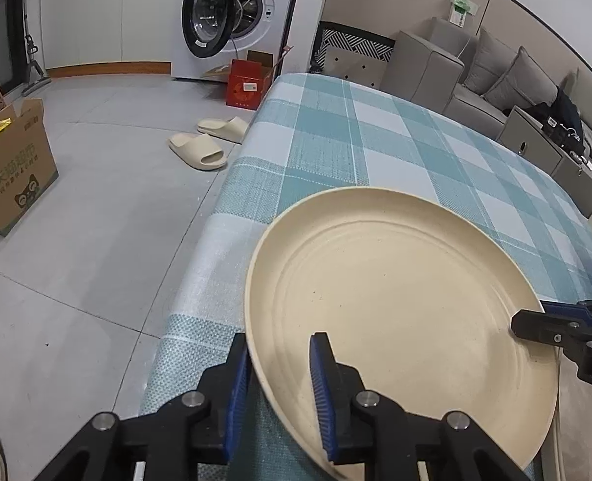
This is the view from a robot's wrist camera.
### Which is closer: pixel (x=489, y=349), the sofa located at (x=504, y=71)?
pixel (x=489, y=349)

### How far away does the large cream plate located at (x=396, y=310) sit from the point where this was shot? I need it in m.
0.164 meters

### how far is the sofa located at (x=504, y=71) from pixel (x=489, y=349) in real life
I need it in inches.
78.0 inches

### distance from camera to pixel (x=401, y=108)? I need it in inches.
17.4 inches

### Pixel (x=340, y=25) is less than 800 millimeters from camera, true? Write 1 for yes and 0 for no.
0

